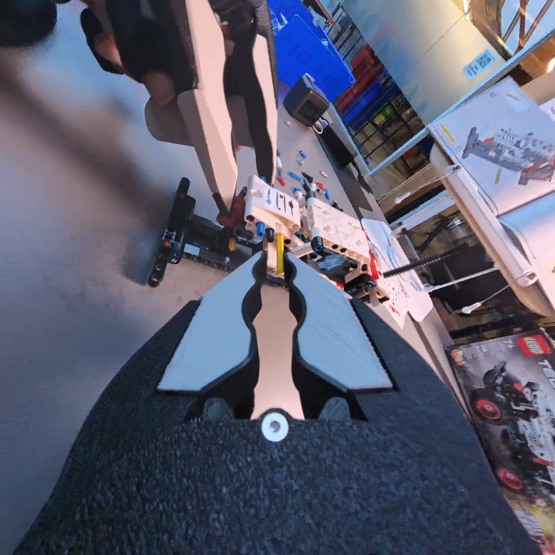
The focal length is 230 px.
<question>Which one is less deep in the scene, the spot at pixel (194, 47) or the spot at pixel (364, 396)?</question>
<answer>The spot at pixel (364, 396)</answer>
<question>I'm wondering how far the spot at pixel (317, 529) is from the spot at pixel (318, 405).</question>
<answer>3.6 centimeters</answer>
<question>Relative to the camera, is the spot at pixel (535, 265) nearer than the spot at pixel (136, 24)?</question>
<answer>No</answer>
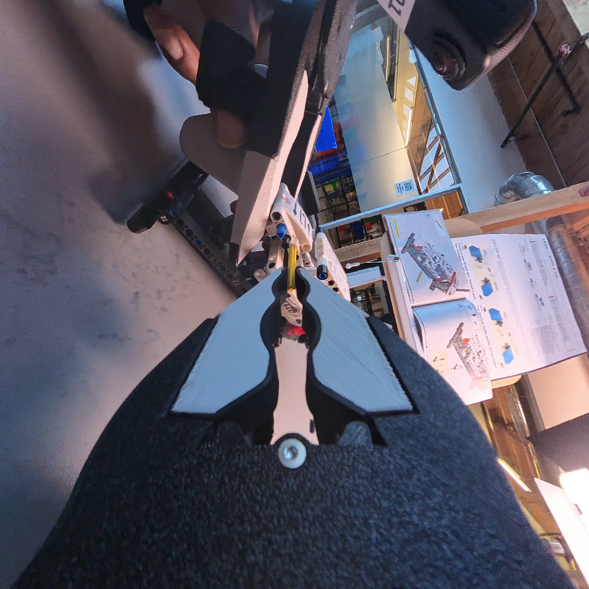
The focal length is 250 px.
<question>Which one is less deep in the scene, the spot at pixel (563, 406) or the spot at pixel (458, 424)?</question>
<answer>The spot at pixel (458, 424)</answer>
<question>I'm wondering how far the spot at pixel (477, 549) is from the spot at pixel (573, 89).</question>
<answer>484.2 centimeters</answer>
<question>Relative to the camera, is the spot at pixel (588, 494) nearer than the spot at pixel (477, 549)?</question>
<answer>No</answer>
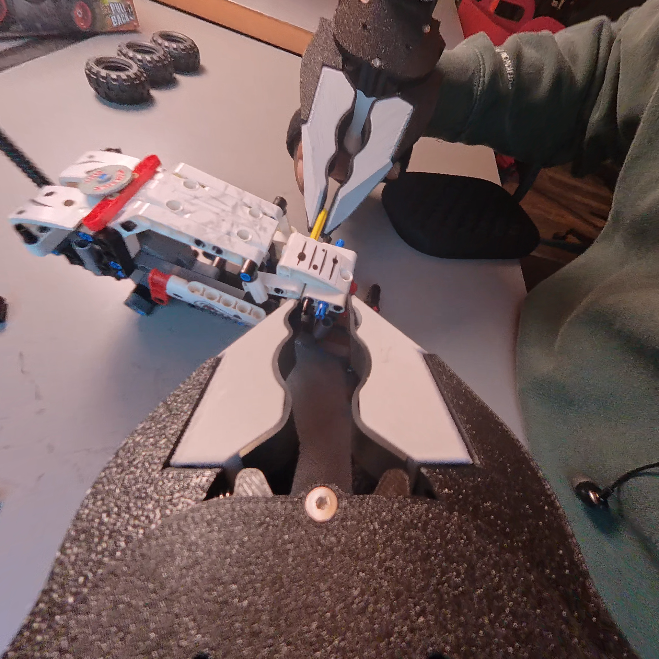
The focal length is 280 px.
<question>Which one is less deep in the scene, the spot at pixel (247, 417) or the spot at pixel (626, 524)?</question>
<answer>The spot at pixel (247, 417)</answer>
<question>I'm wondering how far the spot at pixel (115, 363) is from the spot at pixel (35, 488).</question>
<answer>6.6 centimeters</answer>
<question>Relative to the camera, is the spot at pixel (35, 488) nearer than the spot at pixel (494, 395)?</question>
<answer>Yes</answer>
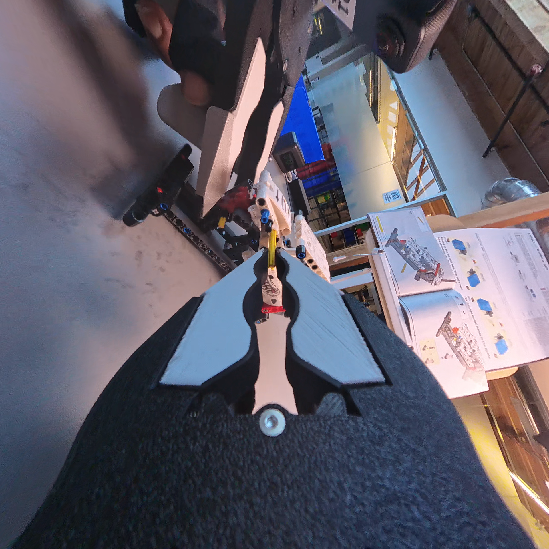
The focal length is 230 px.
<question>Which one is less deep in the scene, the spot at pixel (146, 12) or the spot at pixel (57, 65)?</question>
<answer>The spot at pixel (57, 65)</answer>
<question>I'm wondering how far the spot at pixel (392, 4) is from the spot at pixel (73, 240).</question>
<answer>19.9 centimeters</answer>
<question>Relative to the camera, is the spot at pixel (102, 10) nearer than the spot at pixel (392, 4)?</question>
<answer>No</answer>
